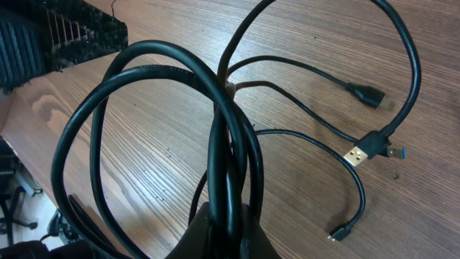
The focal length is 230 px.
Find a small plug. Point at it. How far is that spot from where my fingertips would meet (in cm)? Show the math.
Where the fingertips would meet: at (227, 214), depth ≈ 9.5 cm
Small plug: at (371, 96), depth ≈ 27.7 cm
Ahead = object depth − fingertip depth = 27.7 − 9.5 = 18.2 cm
Right of the fingertips ≈ 17.2 cm
Down from the fingertips ≈ -7.3 cm
Straight-line distance = √(ahead² + right² + down²) = √(18.2² + 17.2² + (-7.3)²) = 26.1 cm
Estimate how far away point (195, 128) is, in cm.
39.4
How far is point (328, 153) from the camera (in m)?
0.301
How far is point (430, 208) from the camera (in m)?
0.252
